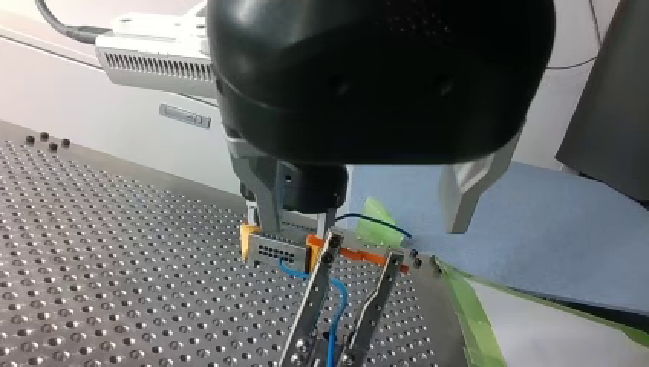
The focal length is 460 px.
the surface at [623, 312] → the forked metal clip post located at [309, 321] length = 0.69m
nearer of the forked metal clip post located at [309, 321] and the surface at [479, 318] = The forked metal clip post located at [309, 321]
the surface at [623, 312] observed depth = 0.69m
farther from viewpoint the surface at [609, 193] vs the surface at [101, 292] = The surface at [609, 193]
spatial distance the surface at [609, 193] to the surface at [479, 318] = 0.70m
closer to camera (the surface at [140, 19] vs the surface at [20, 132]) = The surface at [140, 19]
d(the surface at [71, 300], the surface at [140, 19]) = 0.22m
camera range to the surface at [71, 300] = 0.34m
